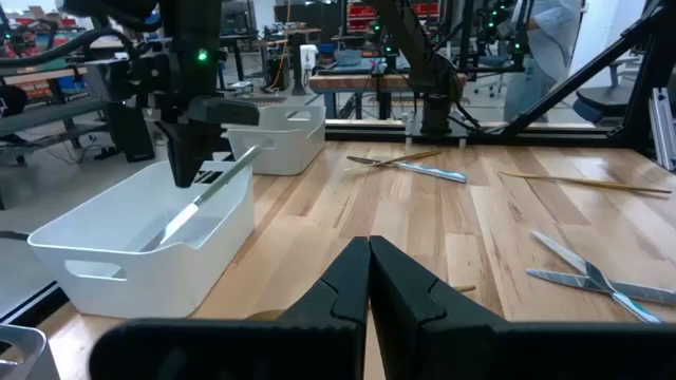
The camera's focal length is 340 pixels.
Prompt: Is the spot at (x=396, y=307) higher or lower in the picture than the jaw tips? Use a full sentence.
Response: In the picture, the spot at (x=396, y=307) appears lower than the jaw tips.

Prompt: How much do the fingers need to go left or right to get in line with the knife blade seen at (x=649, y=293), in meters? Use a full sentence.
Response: The left/right gap between the gripper fingers and the knife blade seen at (x=649, y=293) measures 0.269 m right.

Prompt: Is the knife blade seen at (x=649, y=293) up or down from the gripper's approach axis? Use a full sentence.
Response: For pointing at the knife blade seen at (x=649, y=293), the required vertical shift in the end effector's frame is down.

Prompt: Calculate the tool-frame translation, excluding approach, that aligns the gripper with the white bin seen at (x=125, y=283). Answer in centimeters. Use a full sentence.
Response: To center the white bin seen at (x=125, y=283) on the tool axis, the gripper moves 18.4 cm left and 10.7 cm down.

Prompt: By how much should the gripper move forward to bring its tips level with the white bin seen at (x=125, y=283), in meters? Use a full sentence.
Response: The along-axis distance from the fingertips to the white bin seen at (x=125, y=283) works out to 0.135 m.

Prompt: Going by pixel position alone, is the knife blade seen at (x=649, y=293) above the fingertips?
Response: No.

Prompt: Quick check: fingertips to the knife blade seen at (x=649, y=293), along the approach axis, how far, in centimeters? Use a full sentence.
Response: Along where the gripper points, the separation between its tips and the knife blade seen at (x=649, y=293) is 16.2 cm.

